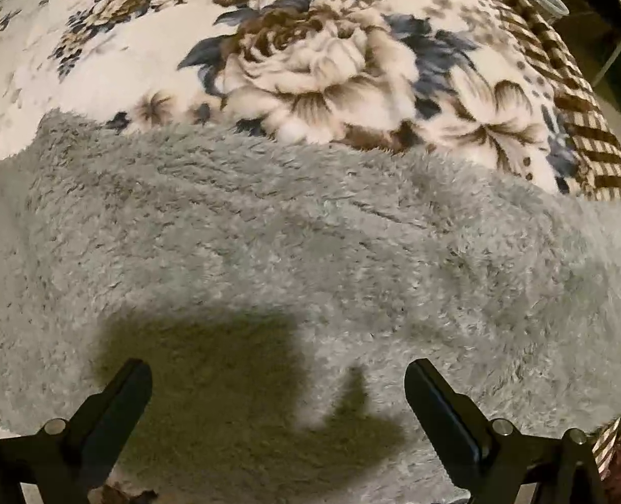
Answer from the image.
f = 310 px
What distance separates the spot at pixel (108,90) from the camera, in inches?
9 inches
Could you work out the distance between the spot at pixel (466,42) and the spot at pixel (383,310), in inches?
11 inches
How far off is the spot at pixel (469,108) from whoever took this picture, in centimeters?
22 centimeters
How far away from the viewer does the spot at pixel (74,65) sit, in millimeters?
228 millimeters
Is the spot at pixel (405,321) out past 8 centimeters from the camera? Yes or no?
yes
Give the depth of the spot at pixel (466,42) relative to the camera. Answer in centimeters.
24 centimeters
